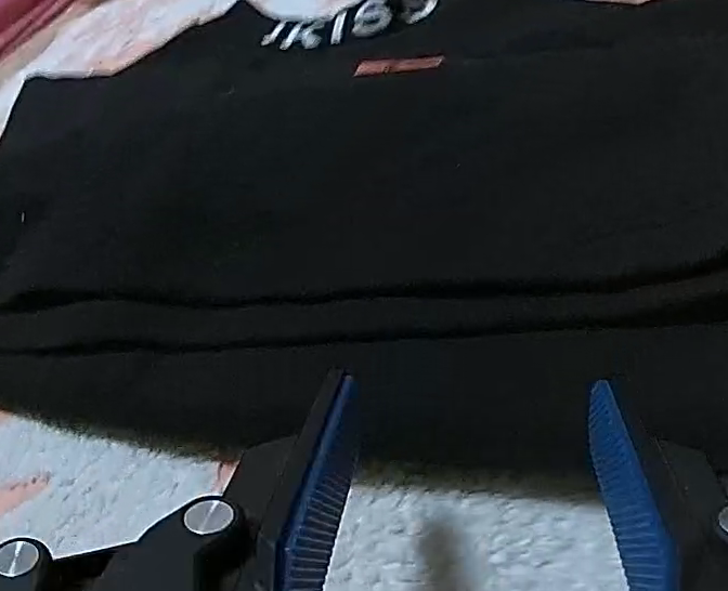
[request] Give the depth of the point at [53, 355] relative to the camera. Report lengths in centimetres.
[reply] 21.6 cm
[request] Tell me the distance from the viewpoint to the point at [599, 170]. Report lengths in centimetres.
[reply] 15.6 cm
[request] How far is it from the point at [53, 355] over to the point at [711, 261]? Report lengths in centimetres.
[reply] 20.6 cm
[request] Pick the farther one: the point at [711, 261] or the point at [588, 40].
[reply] the point at [588, 40]
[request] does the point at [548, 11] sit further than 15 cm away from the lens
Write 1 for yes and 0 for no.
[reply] 1
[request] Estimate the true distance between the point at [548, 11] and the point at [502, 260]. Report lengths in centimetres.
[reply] 16.7 cm
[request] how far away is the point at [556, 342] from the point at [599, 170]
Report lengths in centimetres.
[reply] 4.5 cm
